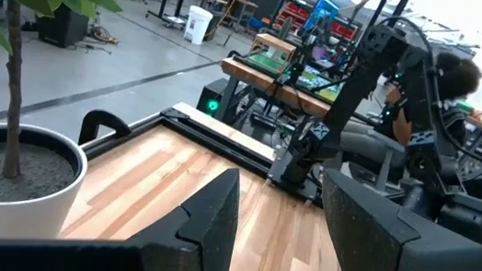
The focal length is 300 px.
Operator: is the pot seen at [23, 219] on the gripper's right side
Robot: no
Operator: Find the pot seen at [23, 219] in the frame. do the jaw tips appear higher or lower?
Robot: higher
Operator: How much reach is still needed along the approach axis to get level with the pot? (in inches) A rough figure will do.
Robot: 5 inches
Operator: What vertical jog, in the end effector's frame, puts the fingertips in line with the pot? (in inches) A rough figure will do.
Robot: down by 4 inches
